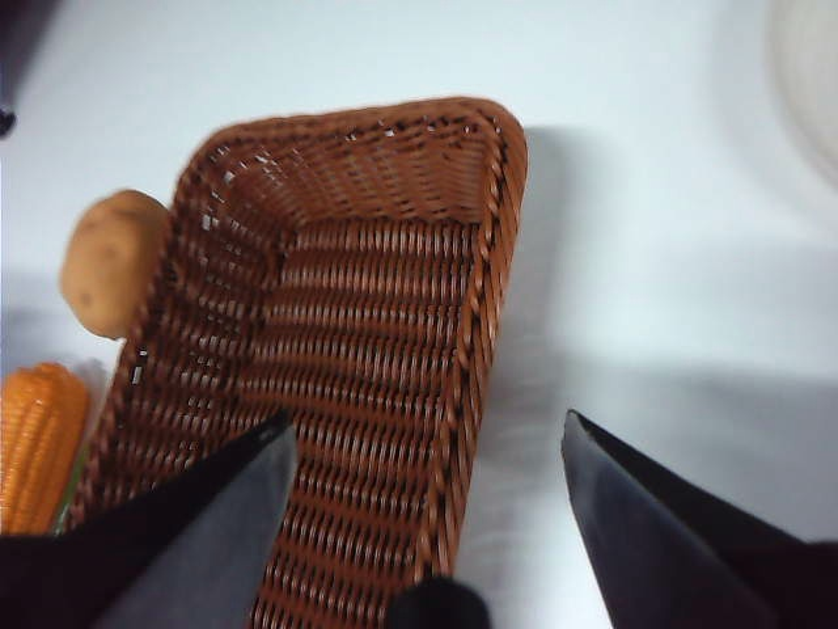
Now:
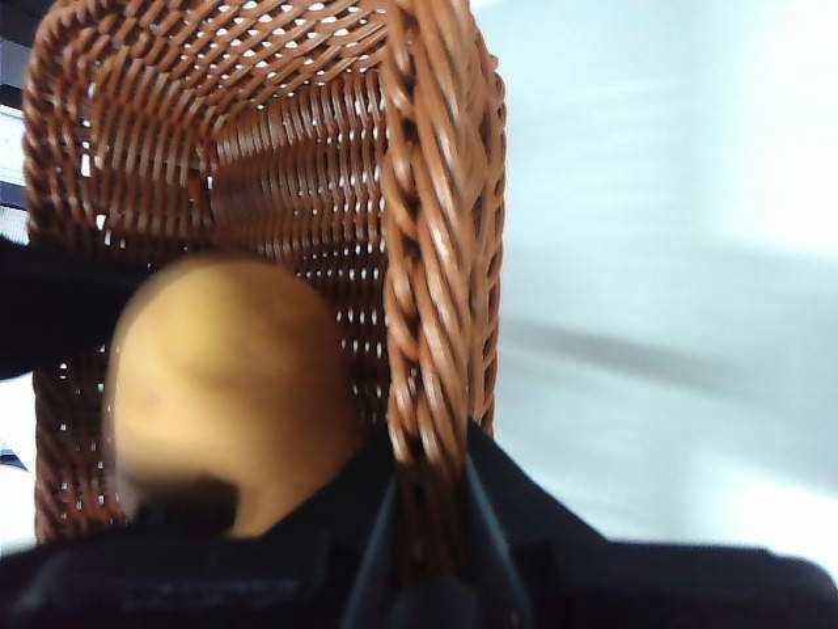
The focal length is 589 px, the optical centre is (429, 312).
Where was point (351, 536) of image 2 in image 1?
on the gripper
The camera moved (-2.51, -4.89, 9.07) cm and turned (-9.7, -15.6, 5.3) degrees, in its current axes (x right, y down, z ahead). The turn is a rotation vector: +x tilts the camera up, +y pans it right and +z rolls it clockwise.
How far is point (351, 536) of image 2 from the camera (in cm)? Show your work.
Same point in image 1: it moves with the camera, so can't triangulate
Depth ~ 8.0 cm
